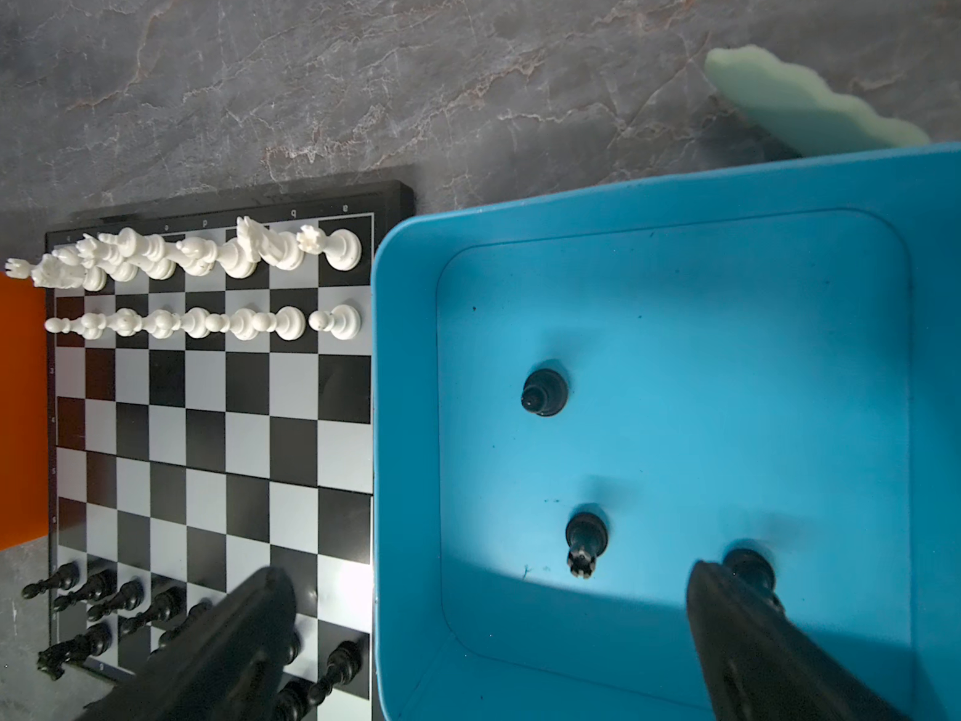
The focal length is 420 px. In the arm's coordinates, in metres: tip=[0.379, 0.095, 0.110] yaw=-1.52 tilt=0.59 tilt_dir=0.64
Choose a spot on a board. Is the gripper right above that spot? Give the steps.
Board: pixel (211, 439)
Spot straight below the gripper: (559, 472)
Error right in the picture ≈ -0.193 m
Error up in the picture ≈ 0.005 m
Picture right, in the arm's axes = (cos(yaw), sin(yaw)) = (cos(-1.52), sin(-1.52)) = (0.051, -0.999)
Picture up, in the arm's axes = (-sin(yaw), cos(yaw)) = (0.999, 0.051)
Move = error right · picture right + error up · picture up = -0.193 · (0.051, -0.999) + 0.005 · (0.999, 0.051) = (-0.005, 0.193) m
Goal = tip + move = (0.379, 0.095) + (-0.005, 0.193) = (0.374, 0.288) m
Distance to move = √((-0.005)² + 0.193²) = 0.193 m
Lined up (within 0.02 m)? 0.193 ≥ 0.02, so no
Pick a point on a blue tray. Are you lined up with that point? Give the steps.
Blue tray: pixel (794, 324)
Spot straight below the gripper: (559, 472)
Error right in the picture ≈ 0.089 m
Error up in the picture ≈ 0.060 m
Picture right, in the arm's axes = (cos(yaw), sin(yaw)) = (cos(-1.52), sin(-1.52)) = (0.051, -0.999)
Picture up, in the arm's axes = (-sin(yaw), cos(yaw)) = (0.999, 0.051)
Move = error right · picture right + error up · picture up = 0.089 · (0.051, -0.999) + 0.060 · (0.999, 0.051) = (0.064, -0.086) m
Goal = tip + move = (0.379, 0.095) + (0.064, -0.086) = (0.443, 0.009) m
Distance to move = √(0.064² + (-0.086)²) = 0.107 m
Lined up (within 0.02 m)? 0.107 ≥ 0.02, so no
